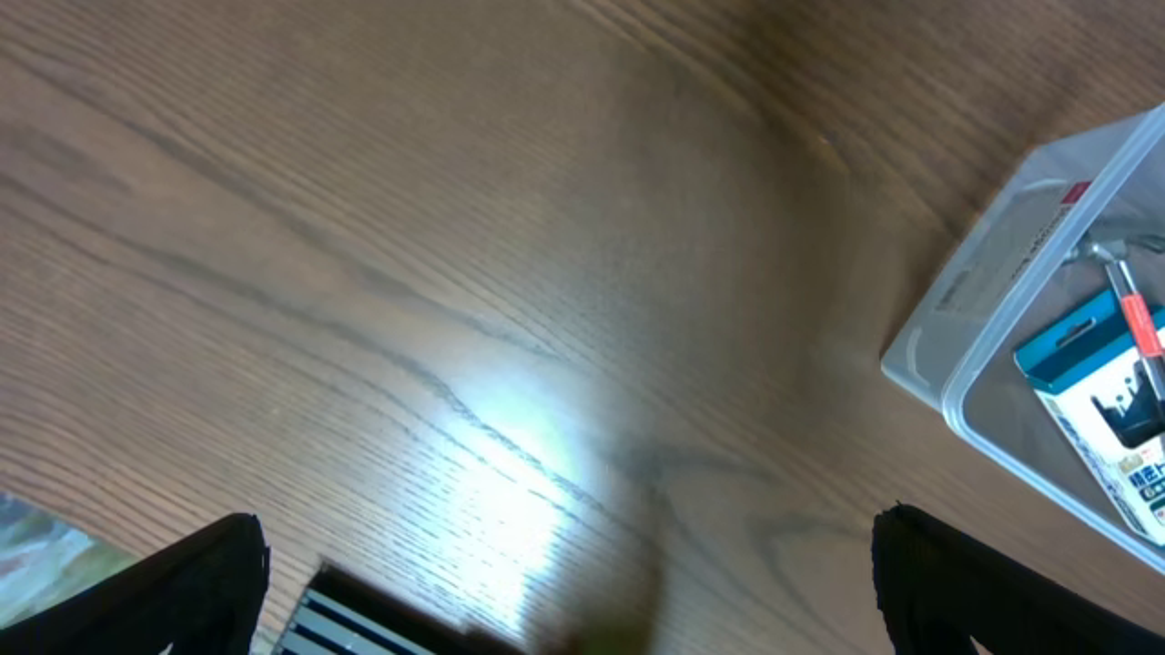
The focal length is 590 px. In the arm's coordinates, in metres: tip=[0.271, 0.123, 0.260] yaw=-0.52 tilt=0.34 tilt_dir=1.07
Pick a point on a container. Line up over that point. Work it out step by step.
Container: pixel (1089, 179)
Where the gripper would land: (588, 333)
Gap right in the image ≈ 0.229 m
Gap up in the image ≈ 0.083 m
Image right, in the arm's axes = (cos(yaw), sin(yaw)) = (cos(-0.52), sin(-0.52)) = (0.868, -0.497)
Image up, in the arm's axes = (-sin(yaw), cos(yaw)) = (0.497, 0.868)
Move = gap right * image right + gap up * image up = 0.229 * (0.868, -0.497) + 0.083 * (0.497, 0.868) = (0.240, -0.042) m
Goal = tip + move = (0.271, 0.123) + (0.240, -0.042) = (0.511, 0.081) m
Length of the move = sqrt(0.240^2 + (-0.042)^2) = 0.244 m
Lined up already (within 0.02 m)? 0.244 >= 0.02, so no
